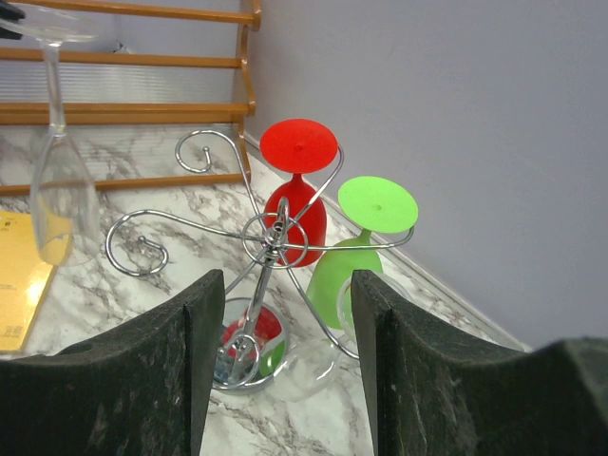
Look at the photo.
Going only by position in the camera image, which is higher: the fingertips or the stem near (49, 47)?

The stem near (49, 47) is higher in the camera image.

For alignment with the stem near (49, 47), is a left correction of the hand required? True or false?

true

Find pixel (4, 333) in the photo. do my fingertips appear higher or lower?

In the photo, the fingertips appear higher than pixel (4, 333).

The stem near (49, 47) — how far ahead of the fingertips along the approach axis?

Roughly 184 mm ahead of the tips.

